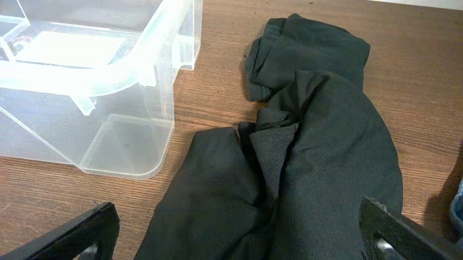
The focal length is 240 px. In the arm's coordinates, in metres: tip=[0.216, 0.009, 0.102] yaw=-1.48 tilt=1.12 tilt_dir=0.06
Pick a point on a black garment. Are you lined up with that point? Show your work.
Black garment: pixel (325, 144)
Spot straight below the gripper: below the picture
Error right in the picture ≈ 0.086 m
Error up in the picture ≈ 0.084 m
Picture right, in the arm's axes = (cos(yaw), sin(yaw)) = (cos(-1.48), sin(-1.48)) = (0.091, -0.996)
Picture up, in the arm's axes = (-sin(yaw), cos(yaw)) = (0.996, 0.091)
Move = error right × picture right + error up × picture up = 0.086 × (0.091, -0.996) + 0.084 × (0.996, 0.091) = (0.091, -0.078) m
Target = tip + move = (0.216, 0.009) + (0.091, -0.078) = (0.307, -0.069) m
Distance to move = √(0.091² + (-0.078)²) = 0.120 m
Lined up (within 0.02 m)? 0.120 ≥ 0.02, so no
